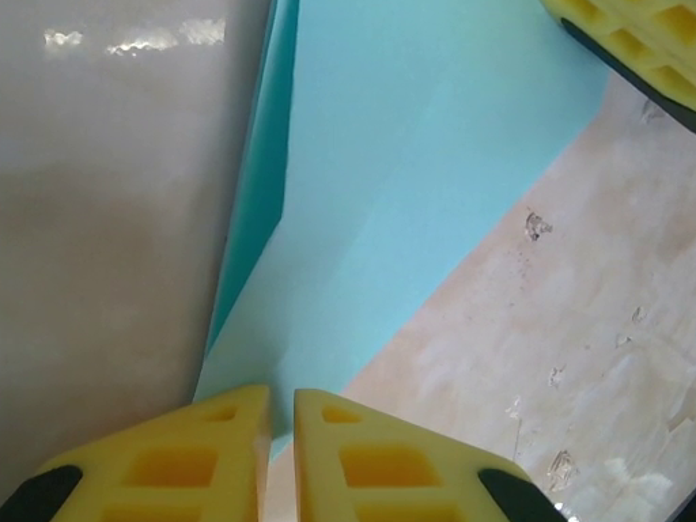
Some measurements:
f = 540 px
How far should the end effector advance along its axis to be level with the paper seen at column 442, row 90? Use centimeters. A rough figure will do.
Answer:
3 cm
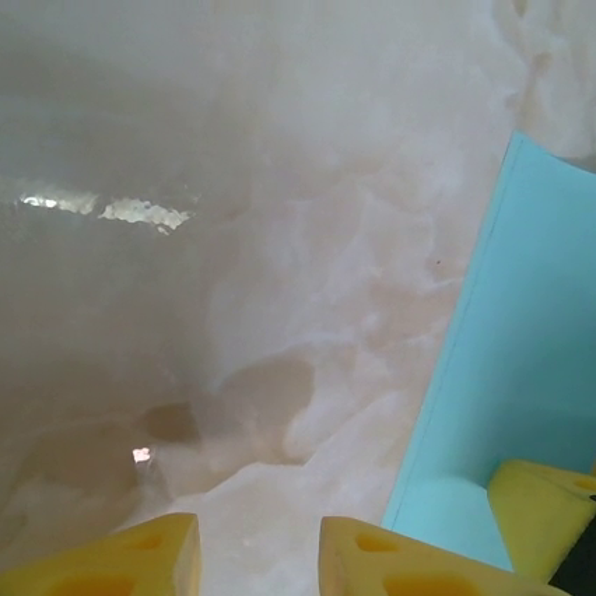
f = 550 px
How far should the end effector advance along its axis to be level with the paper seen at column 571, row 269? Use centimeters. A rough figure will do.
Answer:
10 cm
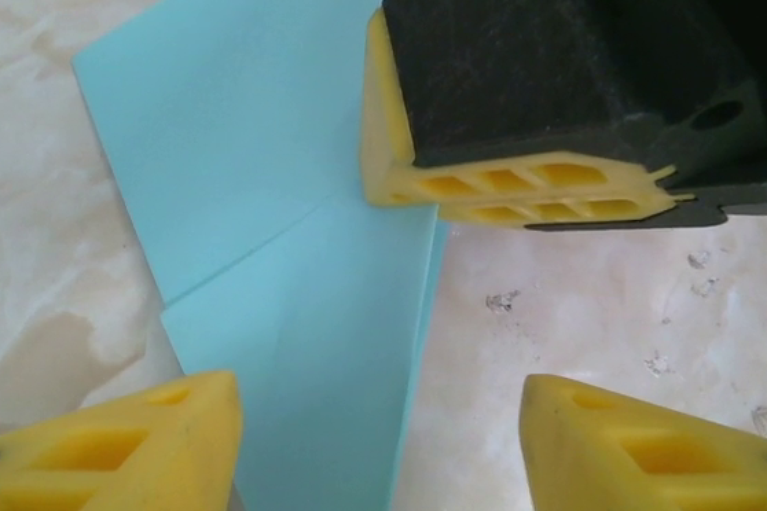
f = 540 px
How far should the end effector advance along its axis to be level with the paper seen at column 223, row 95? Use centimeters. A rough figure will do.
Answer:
10 cm
